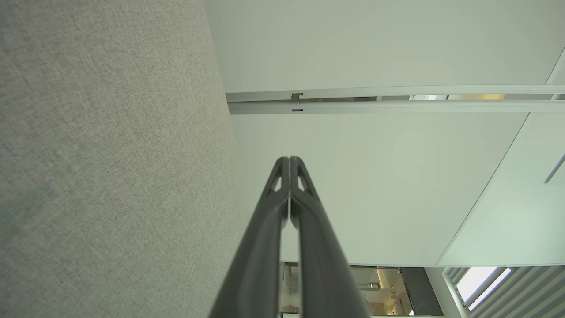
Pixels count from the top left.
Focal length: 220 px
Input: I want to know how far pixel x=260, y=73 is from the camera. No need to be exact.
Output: The camera is 65 cm from pixel x=260, y=73.
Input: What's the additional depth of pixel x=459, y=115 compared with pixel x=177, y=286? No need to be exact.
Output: by 46 cm
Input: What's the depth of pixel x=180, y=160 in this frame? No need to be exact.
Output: Close to 24 cm.
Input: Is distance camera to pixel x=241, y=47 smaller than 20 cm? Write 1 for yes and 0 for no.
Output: 0
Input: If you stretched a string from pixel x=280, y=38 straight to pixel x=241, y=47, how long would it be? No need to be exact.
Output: Straight line: 11 cm.
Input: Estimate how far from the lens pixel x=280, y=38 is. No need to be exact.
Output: 59 cm from the camera.
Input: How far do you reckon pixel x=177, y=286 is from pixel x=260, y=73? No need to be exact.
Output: Estimated: 57 cm.
